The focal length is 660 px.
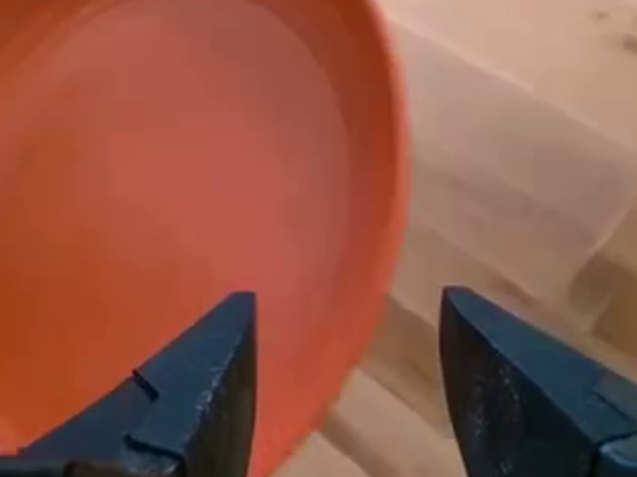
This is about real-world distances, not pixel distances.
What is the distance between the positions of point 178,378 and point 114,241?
0.468 ft

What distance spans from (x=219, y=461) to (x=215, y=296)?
0.114 m

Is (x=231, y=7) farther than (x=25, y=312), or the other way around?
(x=25, y=312)

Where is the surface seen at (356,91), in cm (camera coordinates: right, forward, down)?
(1.0, 16.7, -3.8)

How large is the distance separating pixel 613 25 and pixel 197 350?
0.346m

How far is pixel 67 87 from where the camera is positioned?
0.220 metres

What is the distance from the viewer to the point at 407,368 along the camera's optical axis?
1.212ft

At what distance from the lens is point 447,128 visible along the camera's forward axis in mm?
374

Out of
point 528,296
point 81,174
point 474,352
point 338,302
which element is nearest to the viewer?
point 474,352

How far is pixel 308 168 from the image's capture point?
177 mm

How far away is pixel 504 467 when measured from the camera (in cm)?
8.3

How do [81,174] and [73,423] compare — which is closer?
[73,423]

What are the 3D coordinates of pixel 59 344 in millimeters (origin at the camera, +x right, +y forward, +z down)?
(-82, 206, 34)

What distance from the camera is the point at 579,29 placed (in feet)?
1.168

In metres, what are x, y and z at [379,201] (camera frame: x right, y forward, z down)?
(0.014, 0.156, -0.009)

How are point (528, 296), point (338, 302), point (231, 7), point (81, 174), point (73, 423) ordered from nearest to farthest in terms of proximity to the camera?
1. point (73, 423)
2. point (338, 302)
3. point (231, 7)
4. point (81, 174)
5. point (528, 296)

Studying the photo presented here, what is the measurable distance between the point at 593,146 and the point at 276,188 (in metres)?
0.232

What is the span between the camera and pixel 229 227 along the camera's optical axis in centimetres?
18.7

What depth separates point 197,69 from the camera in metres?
0.198

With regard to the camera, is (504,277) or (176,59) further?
(504,277)

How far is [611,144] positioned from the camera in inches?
13.63

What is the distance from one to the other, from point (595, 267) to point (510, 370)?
29.1cm

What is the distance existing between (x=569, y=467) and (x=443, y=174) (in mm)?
314
